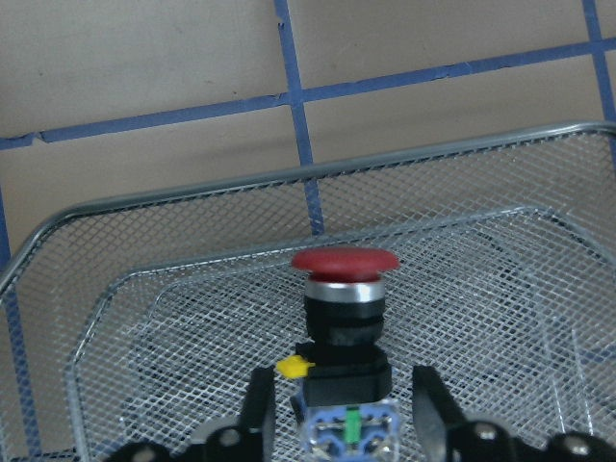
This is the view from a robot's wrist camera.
<question>In terms of depth, which comes first from the camera: the surface at <291, 364> or the surface at <31, 421>?</question>
<answer>the surface at <291, 364></answer>
<question>The surface at <241, 448> vs the surface at <6, 341>, which is nearer the lens?</question>
<answer>the surface at <241, 448></answer>
<question>what is distance of the surface at <333, 362> to the camera</question>
<answer>18.6 cm</answer>
<question>the camera and the surface at <320, 51> less than 20 cm apart?</question>
<answer>no</answer>
<question>distance from camera to the surface at <464, 192>?</question>
<answer>33.7 cm</answer>
<question>how far away is the surface at <31, 421> from the surface at <6, 341></question>
<answer>6.3 cm</answer>
